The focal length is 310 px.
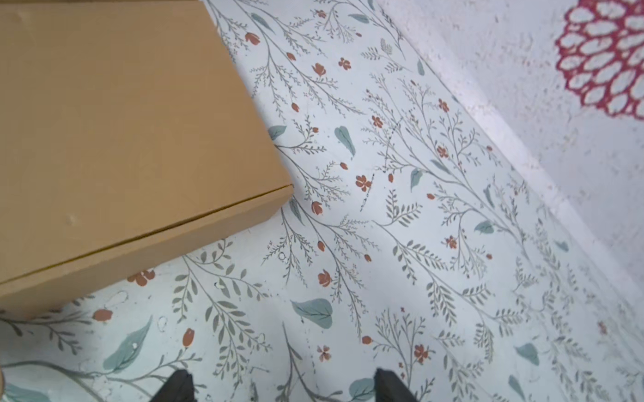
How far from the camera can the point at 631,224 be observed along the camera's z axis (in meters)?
0.453

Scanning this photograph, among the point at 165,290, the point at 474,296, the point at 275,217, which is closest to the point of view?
the point at 165,290

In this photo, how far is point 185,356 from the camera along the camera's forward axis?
0.569ft

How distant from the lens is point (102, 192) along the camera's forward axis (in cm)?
14.5

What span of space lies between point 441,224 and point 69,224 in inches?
12.34

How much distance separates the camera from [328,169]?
0.951 feet

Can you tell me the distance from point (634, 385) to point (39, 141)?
1.931 ft

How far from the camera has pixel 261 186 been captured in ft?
0.630

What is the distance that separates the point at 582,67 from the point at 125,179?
0.498 m

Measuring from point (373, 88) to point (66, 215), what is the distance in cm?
32.5

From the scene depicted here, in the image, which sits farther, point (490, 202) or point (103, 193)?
point (490, 202)

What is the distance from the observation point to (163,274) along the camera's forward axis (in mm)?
185

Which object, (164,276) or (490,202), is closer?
(164,276)

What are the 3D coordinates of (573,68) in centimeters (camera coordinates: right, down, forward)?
(29.4, -14.6, 41.5)

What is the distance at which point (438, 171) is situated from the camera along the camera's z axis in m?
0.368

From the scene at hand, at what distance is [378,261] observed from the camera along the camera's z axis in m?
0.275

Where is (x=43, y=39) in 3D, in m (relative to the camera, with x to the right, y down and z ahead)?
(-0.155, -0.084, 0.157)

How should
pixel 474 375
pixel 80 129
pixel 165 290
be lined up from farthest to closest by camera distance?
pixel 474 375, pixel 165 290, pixel 80 129

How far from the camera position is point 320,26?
37.3 centimetres

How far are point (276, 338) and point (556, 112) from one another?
0.449 meters

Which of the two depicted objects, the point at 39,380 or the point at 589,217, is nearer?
the point at 39,380

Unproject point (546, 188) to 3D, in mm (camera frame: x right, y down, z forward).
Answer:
(314, -15, 485)

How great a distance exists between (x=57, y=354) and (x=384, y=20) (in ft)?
1.584
